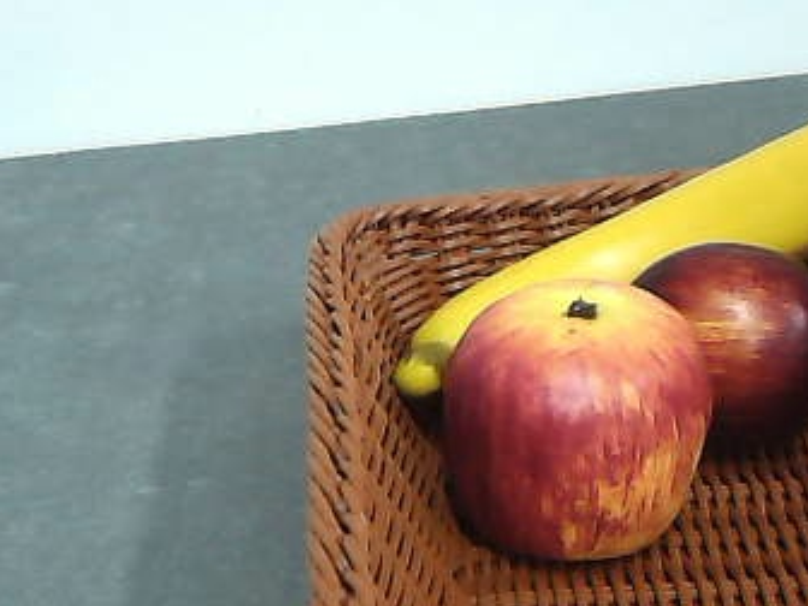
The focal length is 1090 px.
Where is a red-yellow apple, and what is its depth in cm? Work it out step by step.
Location: (575, 381)
Endpoints: (577, 280), (577, 559)
Size in pixels = 559 − 280 = 279 px
Real size ≈ 7.4 cm
Depth = focal length × real size ÷ size in pixels = 1090 × 7.4 ÷ 279 = 28.9 cm
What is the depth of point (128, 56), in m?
0.663
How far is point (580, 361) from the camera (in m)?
0.266
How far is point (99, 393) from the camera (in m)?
0.426
